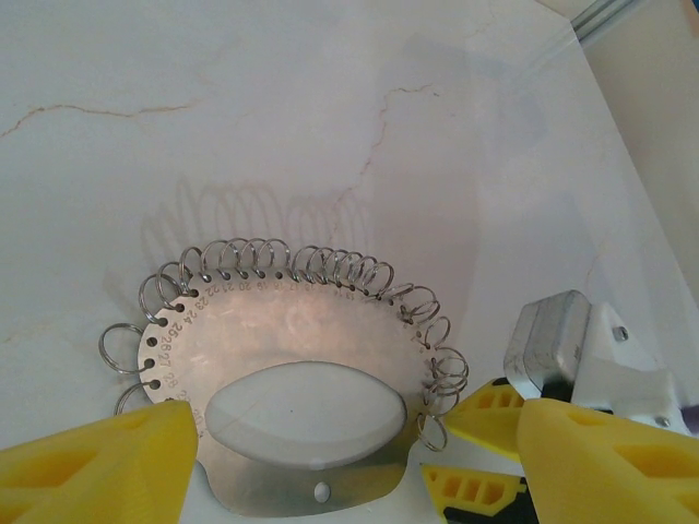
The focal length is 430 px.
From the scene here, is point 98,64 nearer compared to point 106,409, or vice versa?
point 106,409

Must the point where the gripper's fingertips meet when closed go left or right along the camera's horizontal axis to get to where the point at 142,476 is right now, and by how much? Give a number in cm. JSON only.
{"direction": "left", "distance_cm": 3.7}

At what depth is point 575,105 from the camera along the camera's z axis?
0.56 m

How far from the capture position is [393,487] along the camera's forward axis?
22.5 cm

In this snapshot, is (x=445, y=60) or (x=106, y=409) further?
(x=445, y=60)

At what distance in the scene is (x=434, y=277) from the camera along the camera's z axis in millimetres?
298

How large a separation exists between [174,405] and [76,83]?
0.19m

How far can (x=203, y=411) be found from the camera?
0.612 ft

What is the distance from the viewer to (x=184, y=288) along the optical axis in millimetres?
200

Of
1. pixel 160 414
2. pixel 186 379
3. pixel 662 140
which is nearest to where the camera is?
pixel 160 414

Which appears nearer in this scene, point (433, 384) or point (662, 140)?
point (433, 384)

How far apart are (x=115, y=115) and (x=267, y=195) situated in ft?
0.28

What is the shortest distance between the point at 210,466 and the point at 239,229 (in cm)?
11.3

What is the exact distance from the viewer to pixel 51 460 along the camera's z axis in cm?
7.1

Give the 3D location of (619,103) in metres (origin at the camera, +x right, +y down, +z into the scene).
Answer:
(0.436, -0.256, 0.687)

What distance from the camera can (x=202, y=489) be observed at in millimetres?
177

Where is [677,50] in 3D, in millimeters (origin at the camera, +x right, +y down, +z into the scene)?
(480, -309, 625)

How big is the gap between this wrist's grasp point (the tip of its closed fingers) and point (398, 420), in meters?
0.16

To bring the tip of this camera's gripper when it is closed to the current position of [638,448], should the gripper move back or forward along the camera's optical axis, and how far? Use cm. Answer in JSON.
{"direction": "back", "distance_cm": 2.3}

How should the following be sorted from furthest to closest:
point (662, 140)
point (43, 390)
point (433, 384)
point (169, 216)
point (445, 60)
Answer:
point (662, 140) → point (445, 60) → point (433, 384) → point (169, 216) → point (43, 390)

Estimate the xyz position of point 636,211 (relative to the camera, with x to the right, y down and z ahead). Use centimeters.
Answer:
(37.6, -6.6, 56.0)

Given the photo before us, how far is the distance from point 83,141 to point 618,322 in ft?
0.78

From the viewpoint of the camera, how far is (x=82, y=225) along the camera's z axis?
0.18m

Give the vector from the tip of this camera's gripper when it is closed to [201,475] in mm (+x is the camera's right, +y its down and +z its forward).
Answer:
(-64, 55, 85)

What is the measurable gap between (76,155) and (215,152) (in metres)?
0.07

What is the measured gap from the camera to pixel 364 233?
276mm

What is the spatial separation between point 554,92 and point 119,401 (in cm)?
57.8
